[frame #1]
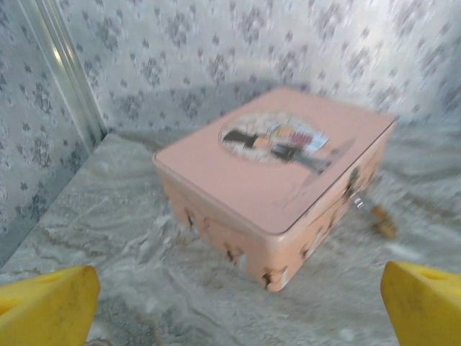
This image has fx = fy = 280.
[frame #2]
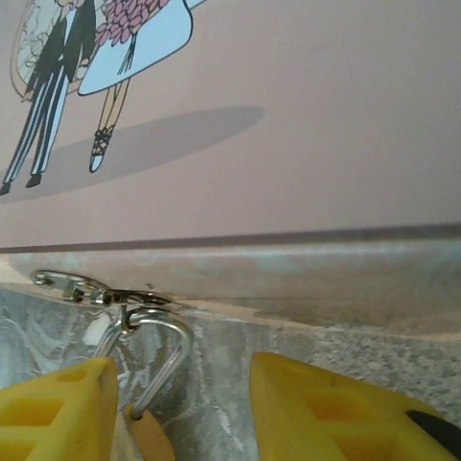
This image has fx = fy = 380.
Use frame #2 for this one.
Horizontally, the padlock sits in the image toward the left.
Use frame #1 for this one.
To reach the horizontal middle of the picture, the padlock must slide left.
